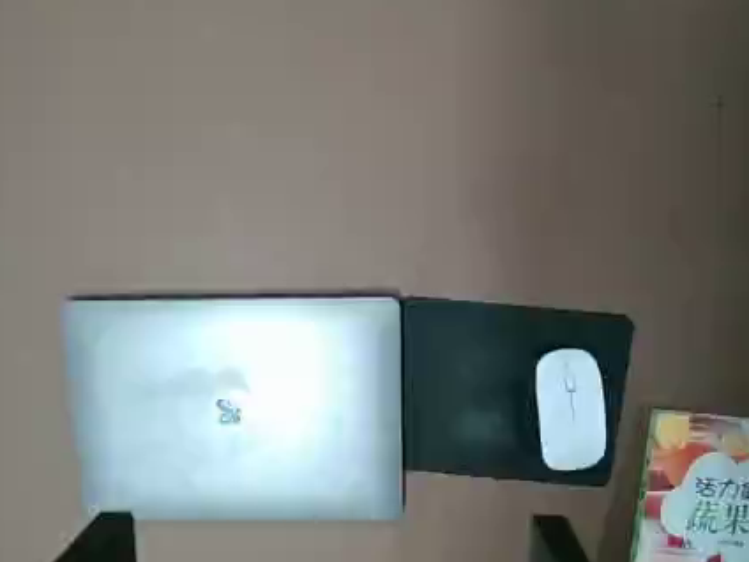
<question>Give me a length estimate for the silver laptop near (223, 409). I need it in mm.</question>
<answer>302</answer>
